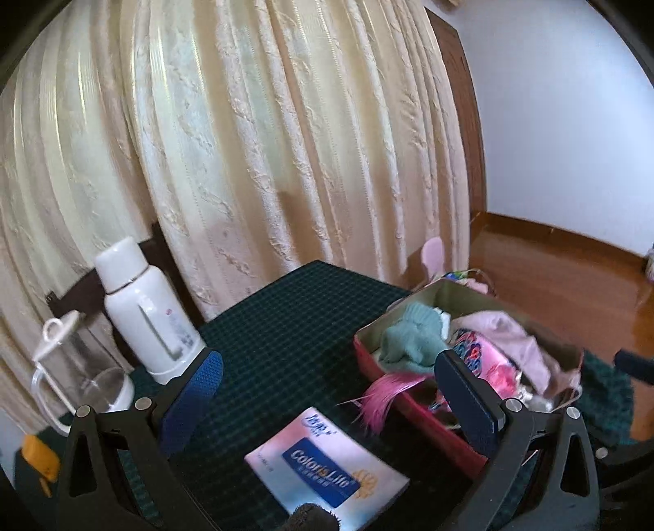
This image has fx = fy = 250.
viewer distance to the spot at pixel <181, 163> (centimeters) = 49
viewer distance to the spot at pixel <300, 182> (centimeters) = 65
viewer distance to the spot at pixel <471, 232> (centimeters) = 197
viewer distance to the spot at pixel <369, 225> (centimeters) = 82
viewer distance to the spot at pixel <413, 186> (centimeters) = 99
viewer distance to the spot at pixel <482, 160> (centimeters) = 182
